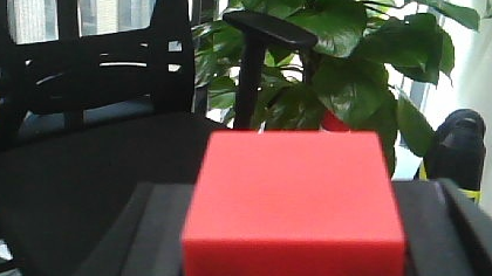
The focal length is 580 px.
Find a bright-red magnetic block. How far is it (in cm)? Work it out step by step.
Position in the image: (293, 234)
Opposite edges: (183, 246), (404, 246)
Size in the image = 404 - 183 = 221 px
Real size ≈ 3.0 cm
Distance from the camera = focal length · real size / size in the image = 580 · 3.0 / 221 = 7.9 cm
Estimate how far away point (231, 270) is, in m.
0.079
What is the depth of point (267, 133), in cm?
10.1
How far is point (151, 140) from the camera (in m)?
1.156
